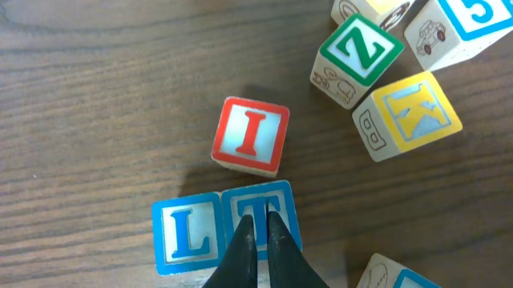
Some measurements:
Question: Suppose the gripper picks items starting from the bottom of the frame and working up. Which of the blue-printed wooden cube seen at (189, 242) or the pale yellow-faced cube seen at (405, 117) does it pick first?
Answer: The blue-printed wooden cube.

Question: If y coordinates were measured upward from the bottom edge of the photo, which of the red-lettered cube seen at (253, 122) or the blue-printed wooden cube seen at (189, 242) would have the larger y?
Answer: The red-lettered cube.

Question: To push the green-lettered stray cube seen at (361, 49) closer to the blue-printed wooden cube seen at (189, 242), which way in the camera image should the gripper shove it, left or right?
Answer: Left.

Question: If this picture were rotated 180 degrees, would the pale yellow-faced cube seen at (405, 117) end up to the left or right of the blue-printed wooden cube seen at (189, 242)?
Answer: Left.

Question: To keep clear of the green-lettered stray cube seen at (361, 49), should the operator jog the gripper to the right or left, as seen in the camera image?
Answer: Left.

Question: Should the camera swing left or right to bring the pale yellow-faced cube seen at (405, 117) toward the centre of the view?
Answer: Right.

